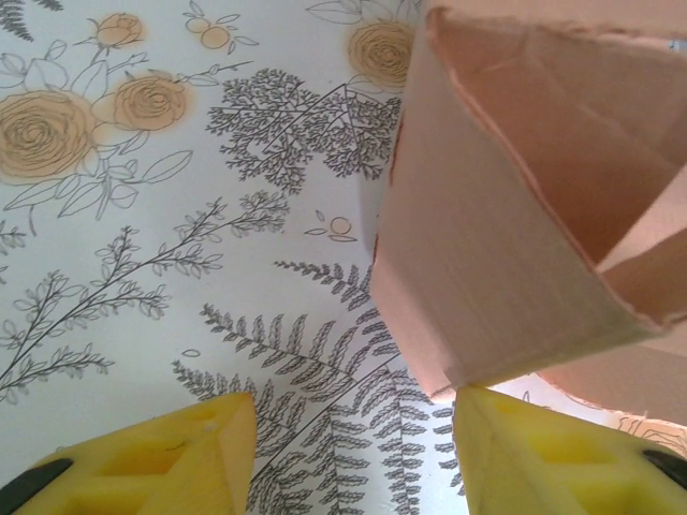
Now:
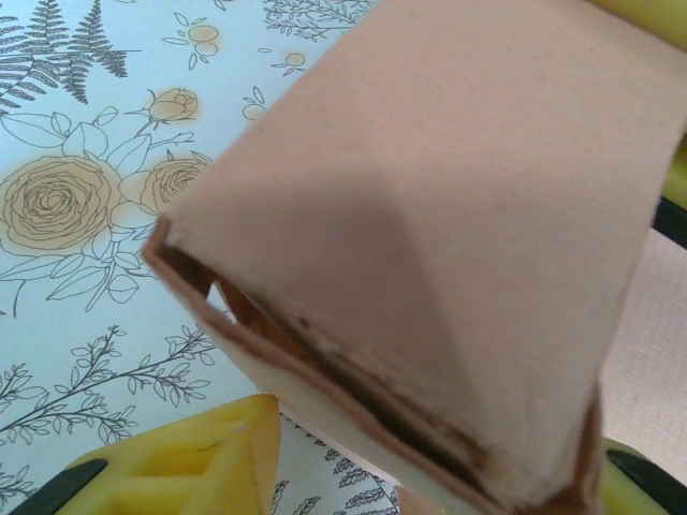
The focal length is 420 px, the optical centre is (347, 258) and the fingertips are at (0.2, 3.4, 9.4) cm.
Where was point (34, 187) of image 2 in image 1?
[11, 124]
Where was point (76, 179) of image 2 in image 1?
[48, 111]
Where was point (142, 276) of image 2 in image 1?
[137, 183]
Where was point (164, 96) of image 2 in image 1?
[107, 22]
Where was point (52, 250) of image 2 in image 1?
[48, 176]
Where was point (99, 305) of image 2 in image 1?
[107, 213]
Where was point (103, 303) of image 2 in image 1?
[110, 210]
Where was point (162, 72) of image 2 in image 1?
[95, 1]
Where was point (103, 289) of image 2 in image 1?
[106, 199]
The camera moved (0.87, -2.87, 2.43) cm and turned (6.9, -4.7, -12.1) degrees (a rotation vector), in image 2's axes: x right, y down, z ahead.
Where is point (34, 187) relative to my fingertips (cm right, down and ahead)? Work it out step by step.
Same point in image 1: (11, 124)
Lens distortion: small
Corrected for the turn = (11, 124) rotated by (-6.9, 4.7, 12.1) degrees = (101, 126)
Disparity in x = 101 - 34 = 67 px
Pixels from centre = 101 - 347 = -246 px
Depth = (focal length * move right - pixels from centre * move ahead) / disparity = (420 * 0.87 - (-246) * 2.43) / 67 = (365.4 - (-597.78)) / 67 = 963.18 / 67 = 14.4 cm
Right of the camera ~ -10.9 cm
Down from the camera ~ -2.5 cm
From the fingertips = (right, down, depth) - fingertips = (-10.9, -2.5, 14.4) - (0.2, 3.4, 9.4) = (-11.1, -5.9, 5.0) cm
Would the fingertips close on that exact spot? no
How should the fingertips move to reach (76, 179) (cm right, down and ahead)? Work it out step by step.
Same point in image 1: (48, 111)
Lens distortion: small
Corrected for the turn = (48, 111) rotated by (-6.9, 4.7, 12.1) degrees = (136, 121)
Disparity in x = 136 - 76 = 60 px
Pixels from centre = 136 - 347 = -211 px
Depth = (focal length * move right - pixels from centre * move ahead) / disparity = (420 * 0.87 - (-211) * 2.43) / 60 = (365.4 - (-512.73)) / 60 = 878.13 / 60 = 14.6 cm
Right of the camera = (x - centre x) * depth / focal length = (76 - 347) * 14.6 / 420 = -9.4 cm
Down from the camera = (y - centre y) * depth / focal length = (179 - 258) * 14.6 / 420 = -2.7 cm
From the fingertips = (right, down, depth) - fingertips = (-9.4, -2.7, 14.6) - (0.2, 3.4, 9.4) = (-9.6, -6.1, 5.2) cm
Would the fingertips close on that exact spot? no
